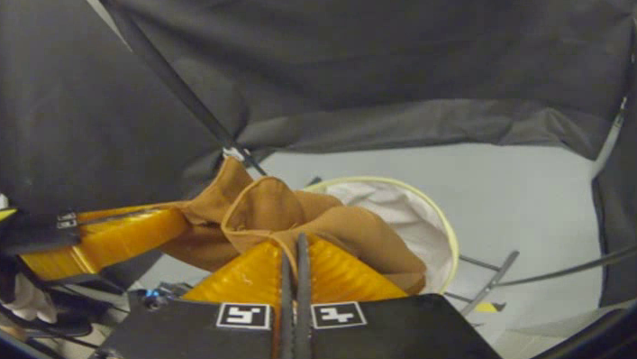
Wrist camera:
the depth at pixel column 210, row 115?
Approximately 104.3 cm.

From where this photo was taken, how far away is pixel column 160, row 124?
Approximately 97.3 cm.

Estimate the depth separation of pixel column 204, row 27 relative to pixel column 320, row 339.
Approximately 68.0 cm.

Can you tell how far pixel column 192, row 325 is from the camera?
Approximately 6.2 cm.

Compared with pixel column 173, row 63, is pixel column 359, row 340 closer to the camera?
Yes.

